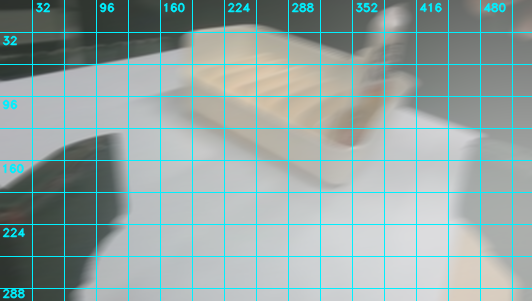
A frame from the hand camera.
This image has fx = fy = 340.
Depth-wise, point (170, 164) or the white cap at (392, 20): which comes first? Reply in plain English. The white cap at (392, 20), by the look of it.
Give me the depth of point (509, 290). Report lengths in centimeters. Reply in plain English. Looks like 26.5 centimetres.
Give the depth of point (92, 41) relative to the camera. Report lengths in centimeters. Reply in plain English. 219.2 centimetres, roughly.
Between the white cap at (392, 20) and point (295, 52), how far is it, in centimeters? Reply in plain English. roughly 17.2 centimetres
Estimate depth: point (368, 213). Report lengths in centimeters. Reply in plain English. 31.4 centimetres.
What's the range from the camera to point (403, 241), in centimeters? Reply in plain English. It's about 29.1 centimetres away.
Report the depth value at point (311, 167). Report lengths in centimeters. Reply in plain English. Approximately 32.8 centimetres.
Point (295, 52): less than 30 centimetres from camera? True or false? false
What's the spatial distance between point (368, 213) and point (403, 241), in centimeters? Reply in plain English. Straight line: 3.7 centimetres.
